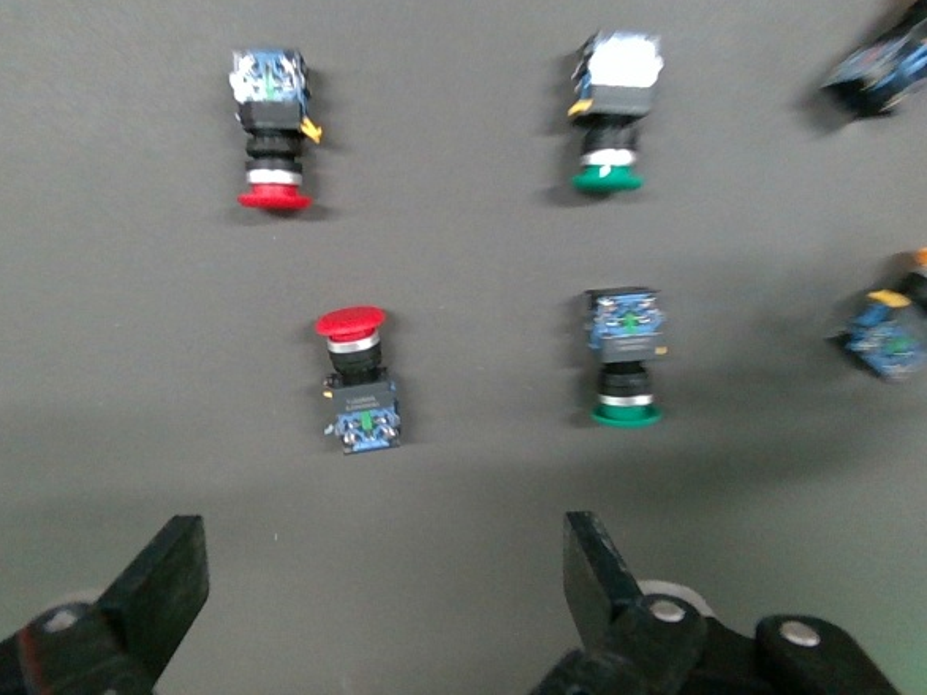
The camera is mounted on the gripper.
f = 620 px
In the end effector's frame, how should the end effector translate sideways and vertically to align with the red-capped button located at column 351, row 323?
You'd move 3.0 cm to the left and 4.6 cm up.
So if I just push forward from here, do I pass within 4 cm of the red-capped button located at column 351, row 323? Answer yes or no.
no
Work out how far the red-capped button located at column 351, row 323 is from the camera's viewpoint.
Maybe 33.3 cm.
